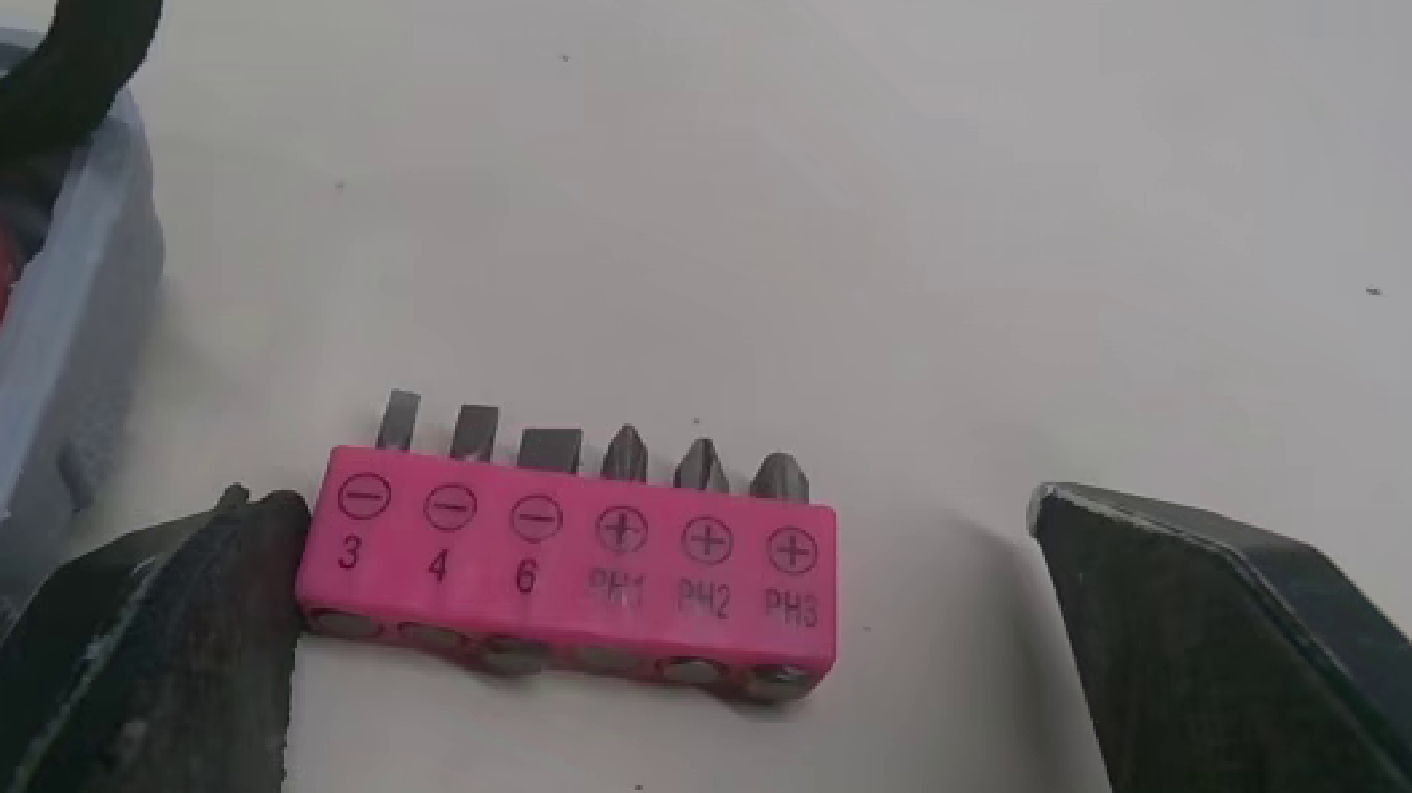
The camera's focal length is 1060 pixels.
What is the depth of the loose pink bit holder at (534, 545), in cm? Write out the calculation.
Physical size ≈ 4.7 cm
Opposite edges: (315, 510), (836, 595)
Size in the image = √((836 - 315)² + (595 - 510)²) = 528 px
Depth = focal length × physical size / size in the image = 1060 × 4.7 / 528 = 9.4 cm
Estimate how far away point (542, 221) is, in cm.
12.4
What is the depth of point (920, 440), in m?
0.110
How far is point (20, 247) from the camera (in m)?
0.097
